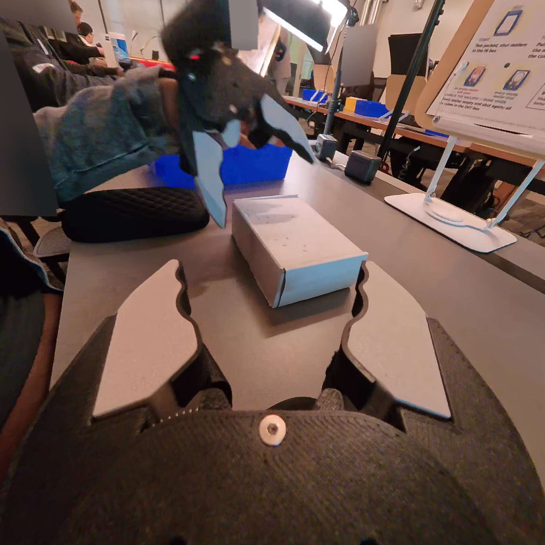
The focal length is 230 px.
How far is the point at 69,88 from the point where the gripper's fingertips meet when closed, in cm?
87.4

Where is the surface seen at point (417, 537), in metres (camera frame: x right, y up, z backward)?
(0.024, -0.043, -0.037)

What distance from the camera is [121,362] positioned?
68 millimetres

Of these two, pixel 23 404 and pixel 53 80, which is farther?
pixel 53 80

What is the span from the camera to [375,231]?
1.339 feet

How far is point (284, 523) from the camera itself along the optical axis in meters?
0.04

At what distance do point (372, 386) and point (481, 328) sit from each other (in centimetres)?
29.3

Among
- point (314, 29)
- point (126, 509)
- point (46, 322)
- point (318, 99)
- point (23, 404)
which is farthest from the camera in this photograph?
point (318, 99)

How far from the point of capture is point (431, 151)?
1543mm

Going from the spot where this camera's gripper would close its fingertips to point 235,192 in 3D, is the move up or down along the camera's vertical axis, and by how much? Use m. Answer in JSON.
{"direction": "up", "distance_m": 0.151}

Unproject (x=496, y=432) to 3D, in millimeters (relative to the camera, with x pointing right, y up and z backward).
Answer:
(52, -37, -53)

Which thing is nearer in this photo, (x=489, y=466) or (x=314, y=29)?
(x=489, y=466)

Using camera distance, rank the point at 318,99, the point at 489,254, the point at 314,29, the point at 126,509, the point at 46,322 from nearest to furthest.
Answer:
the point at 126,509 < the point at 46,322 < the point at 489,254 < the point at 314,29 < the point at 318,99

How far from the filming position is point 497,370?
0.730 feet

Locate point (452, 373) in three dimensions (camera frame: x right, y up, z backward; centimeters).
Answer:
(5.2, -2.9, -6.6)

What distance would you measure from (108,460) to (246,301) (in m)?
0.20

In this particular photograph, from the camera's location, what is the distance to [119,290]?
0.778 ft

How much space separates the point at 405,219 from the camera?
1.518 ft

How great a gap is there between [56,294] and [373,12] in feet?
21.55

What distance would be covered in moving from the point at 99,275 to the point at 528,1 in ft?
2.31

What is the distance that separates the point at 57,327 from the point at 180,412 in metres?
0.23

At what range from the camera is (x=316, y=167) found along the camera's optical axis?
65.7 centimetres

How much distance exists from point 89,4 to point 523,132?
698.8 centimetres

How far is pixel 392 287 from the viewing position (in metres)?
0.10

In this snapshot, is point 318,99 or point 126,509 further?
point 318,99

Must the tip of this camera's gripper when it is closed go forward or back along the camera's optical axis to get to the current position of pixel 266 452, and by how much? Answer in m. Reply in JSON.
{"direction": "back", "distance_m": 0.098}

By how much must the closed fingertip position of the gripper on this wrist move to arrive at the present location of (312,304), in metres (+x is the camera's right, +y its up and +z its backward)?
(0.045, -0.044, -0.112)
